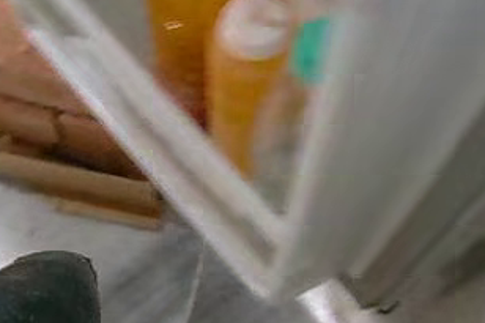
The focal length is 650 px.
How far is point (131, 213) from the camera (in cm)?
81.9
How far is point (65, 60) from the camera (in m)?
0.534
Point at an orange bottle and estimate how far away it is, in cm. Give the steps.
Pixel: (248, 49)
Endpoints: (208, 74), (272, 87)
Apparent size = √((272 − 208)² + (87 − 74)²) = 65 px
Real size ≈ 3.8 cm
Depth = focal length × real size ÷ apparent size = 650 × 3.8 ÷ 65 = 38.0 cm
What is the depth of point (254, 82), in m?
0.362
